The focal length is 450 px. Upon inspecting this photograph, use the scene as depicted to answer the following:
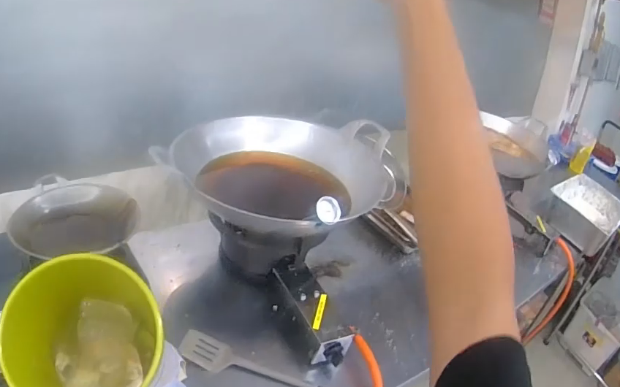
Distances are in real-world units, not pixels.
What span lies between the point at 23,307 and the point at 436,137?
0.291 m

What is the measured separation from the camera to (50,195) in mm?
911

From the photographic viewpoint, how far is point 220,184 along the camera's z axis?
1.097m

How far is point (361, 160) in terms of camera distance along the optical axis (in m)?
1.183

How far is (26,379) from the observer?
17.5 cm

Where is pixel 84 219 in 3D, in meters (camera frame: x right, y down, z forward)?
(-0.470, 0.054, 0.858)

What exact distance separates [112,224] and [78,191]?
0.133 meters

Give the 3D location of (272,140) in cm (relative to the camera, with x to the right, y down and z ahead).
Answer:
(-9.3, -13.4, 113.2)

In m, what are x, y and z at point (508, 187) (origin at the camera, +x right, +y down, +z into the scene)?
(0.772, -0.031, 1.598)

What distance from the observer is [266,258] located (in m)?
1.083

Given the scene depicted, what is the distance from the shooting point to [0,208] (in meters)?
1.099

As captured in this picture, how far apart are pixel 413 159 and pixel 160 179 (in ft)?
4.004

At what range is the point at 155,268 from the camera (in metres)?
1.059

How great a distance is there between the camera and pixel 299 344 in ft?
3.075

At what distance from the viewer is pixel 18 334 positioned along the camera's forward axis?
18.4 cm

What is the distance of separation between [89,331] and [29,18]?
1044 mm
